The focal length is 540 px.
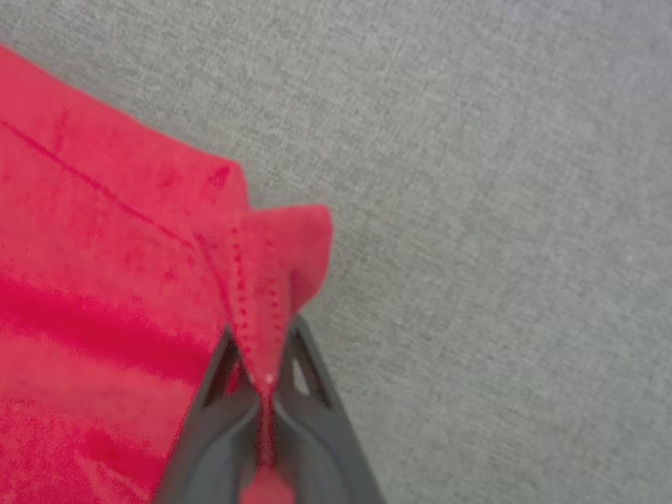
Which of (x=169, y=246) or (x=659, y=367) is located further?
(x=659, y=367)

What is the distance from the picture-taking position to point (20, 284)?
0.484ft

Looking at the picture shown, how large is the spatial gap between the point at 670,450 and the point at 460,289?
0.294 ft

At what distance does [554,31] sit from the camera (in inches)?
7.89

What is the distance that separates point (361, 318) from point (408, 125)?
0.211 ft

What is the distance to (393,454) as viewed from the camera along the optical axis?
0.166 m

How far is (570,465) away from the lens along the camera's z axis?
0.584 feet

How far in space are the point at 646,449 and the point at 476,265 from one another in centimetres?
8.3

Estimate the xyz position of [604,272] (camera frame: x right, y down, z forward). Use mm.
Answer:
(87, 7, 189)

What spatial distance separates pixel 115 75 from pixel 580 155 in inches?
6.05

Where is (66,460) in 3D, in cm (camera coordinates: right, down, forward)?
(-7.9, 6.1, 14.4)

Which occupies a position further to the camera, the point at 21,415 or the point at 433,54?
the point at 433,54

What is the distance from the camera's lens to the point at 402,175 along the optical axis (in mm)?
178

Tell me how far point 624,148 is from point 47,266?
0.630 feet

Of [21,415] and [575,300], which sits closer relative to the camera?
[21,415]

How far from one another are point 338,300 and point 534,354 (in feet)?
0.217

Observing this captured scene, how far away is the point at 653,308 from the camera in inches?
7.54

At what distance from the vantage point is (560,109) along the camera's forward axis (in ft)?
0.640

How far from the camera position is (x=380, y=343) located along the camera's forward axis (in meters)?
0.169

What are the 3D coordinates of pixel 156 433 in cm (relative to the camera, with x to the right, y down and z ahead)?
(-5.2, 5.3, 14.8)

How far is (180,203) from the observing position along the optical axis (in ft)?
0.524
